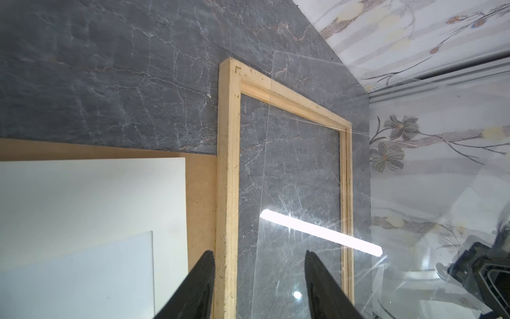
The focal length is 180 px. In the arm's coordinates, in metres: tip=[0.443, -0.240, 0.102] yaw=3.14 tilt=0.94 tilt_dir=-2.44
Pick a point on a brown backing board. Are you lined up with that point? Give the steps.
Brown backing board: at (204, 212)
Spot straight below the gripper: (186, 227)
Error right in the picture ~ 0.018 m
Error up in the picture ~ 0.010 m
Picture right, in the arm's axes = (cos(yaw), sin(yaw)) = (cos(3.14), sin(3.14)) = (-1.000, 0.002)
Picture up, in the arm's axes = (-sin(yaw), cos(yaw)) = (-0.002, -1.000)
Move = error right * picture right + error up * picture up = 0.018 * (-1.000, 0.002) + 0.010 * (-0.002, -1.000) = (-0.018, -0.010) m
New position = tip + move = (0.443, -0.240) + (-0.018, -0.010) = (0.425, -0.250) m
Length of the move = sqrt((-0.018)**2 + (-0.010)**2) = 0.021 m
Lined up (within 0.02 m)? 0.021 >= 0.02, so no
